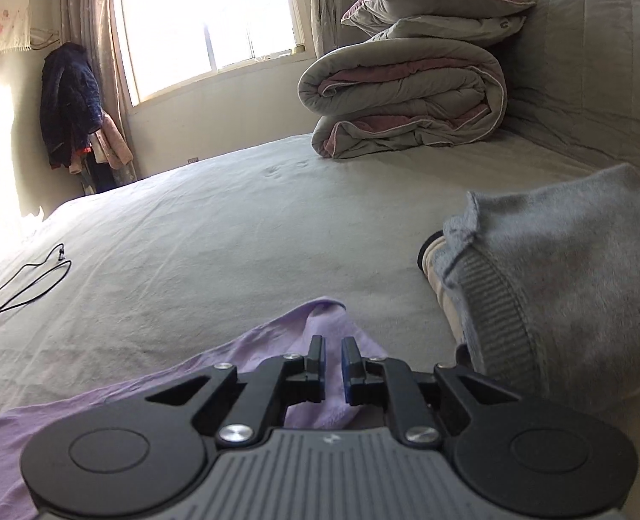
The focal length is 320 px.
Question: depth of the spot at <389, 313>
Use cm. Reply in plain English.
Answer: From the viewpoint of this photo, the spot at <389, 313> is 23.4cm away.

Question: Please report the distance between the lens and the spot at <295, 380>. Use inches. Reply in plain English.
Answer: The camera sees the spot at <295, 380> at a depth of 3.7in.

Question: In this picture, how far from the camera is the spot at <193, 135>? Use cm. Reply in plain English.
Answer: From the lens, the spot at <193, 135> is about 209.3cm away.

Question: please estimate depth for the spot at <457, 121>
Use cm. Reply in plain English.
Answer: The spot at <457, 121> is at a depth of 64.6cm.

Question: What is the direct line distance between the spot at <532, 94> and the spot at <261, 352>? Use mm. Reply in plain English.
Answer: The spot at <532, 94> and the spot at <261, 352> are 789mm apart.

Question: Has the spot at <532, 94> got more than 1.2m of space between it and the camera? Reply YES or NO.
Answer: NO.

